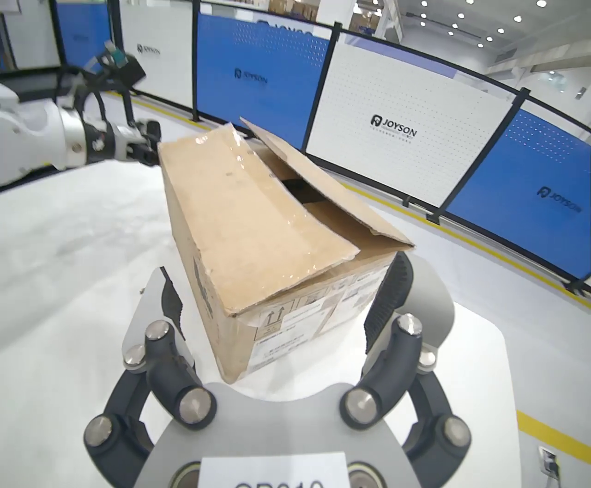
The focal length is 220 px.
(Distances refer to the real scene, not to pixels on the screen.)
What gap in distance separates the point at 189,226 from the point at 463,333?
1.629 ft

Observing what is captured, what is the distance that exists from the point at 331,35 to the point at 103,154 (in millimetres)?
2266

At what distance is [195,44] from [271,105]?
104.0cm

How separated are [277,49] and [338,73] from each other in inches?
23.98

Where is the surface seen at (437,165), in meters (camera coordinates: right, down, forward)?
(1.379, -0.706, 1.973)

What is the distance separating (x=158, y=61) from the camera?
2486mm

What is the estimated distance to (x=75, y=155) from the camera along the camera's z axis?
10.80 inches

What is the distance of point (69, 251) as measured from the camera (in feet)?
1.14

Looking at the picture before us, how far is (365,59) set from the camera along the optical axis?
1773 mm

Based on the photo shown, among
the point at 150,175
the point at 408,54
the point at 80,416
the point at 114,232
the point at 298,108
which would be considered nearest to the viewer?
the point at 80,416

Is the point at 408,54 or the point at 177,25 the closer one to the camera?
the point at 408,54

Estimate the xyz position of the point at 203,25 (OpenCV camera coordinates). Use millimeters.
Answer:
(-833, -2186, 2097)

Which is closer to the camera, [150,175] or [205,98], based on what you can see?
[150,175]

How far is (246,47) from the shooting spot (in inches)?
80.74

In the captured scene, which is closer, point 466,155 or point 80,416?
point 80,416

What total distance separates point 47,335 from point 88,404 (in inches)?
4.18

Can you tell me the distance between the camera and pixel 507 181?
179.1 cm

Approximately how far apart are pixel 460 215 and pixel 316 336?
8.053 feet

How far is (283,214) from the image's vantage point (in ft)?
0.72

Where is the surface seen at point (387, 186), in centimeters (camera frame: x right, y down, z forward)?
(102.7, -56.4, 226.0)

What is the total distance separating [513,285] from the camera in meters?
1.74

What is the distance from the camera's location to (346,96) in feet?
6.51

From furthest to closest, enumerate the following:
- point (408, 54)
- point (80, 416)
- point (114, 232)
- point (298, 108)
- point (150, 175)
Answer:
point (298, 108)
point (408, 54)
point (150, 175)
point (114, 232)
point (80, 416)
